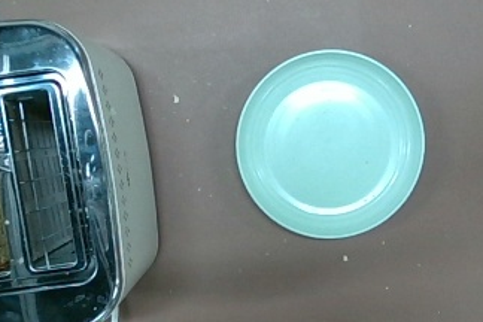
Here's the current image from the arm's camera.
**If something struck the toaster on its left as seen in the photo, would the toaster move toward the middle or the edge of the frame?**
the middle

**Would the plate at (330,133) sit on the right once the photo is rotated through 180 degrees?**
no

**If we cropped this photo down to only its left half, would the toaster still be in it?**
yes

